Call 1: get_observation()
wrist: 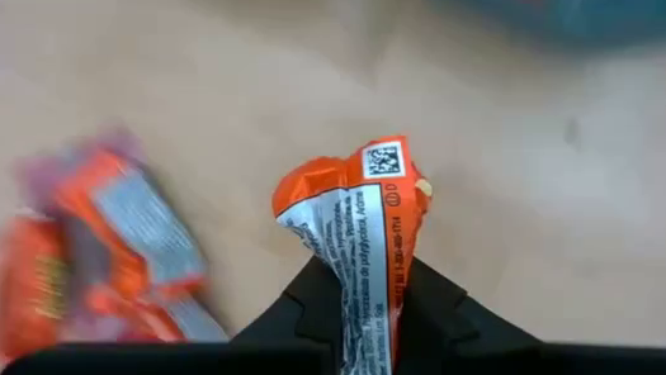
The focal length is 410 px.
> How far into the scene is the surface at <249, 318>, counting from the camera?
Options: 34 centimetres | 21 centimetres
21 centimetres
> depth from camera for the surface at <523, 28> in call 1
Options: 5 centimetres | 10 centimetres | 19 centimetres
19 centimetres
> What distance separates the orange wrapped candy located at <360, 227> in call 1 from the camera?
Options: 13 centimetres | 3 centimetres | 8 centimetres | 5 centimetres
8 centimetres
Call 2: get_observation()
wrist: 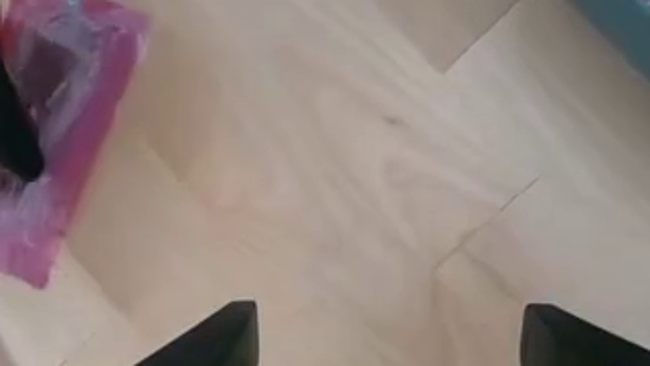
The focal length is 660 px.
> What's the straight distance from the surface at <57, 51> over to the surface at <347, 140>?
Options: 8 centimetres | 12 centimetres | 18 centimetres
12 centimetres
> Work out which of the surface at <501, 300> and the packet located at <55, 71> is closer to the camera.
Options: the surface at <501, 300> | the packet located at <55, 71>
the surface at <501, 300>
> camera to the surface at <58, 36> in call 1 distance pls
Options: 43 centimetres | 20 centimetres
20 centimetres
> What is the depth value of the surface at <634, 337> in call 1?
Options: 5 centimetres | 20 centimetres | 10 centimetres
20 centimetres
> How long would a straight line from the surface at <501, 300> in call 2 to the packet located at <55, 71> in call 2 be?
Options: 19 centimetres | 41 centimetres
19 centimetres
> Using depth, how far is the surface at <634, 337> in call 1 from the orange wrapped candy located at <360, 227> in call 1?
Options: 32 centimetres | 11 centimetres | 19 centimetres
19 centimetres
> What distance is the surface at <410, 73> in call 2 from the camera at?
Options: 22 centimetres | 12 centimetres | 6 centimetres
22 centimetres
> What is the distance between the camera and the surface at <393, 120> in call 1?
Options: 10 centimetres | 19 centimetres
19 centimetres
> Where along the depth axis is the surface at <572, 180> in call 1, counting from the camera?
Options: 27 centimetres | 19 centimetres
19 centimetres
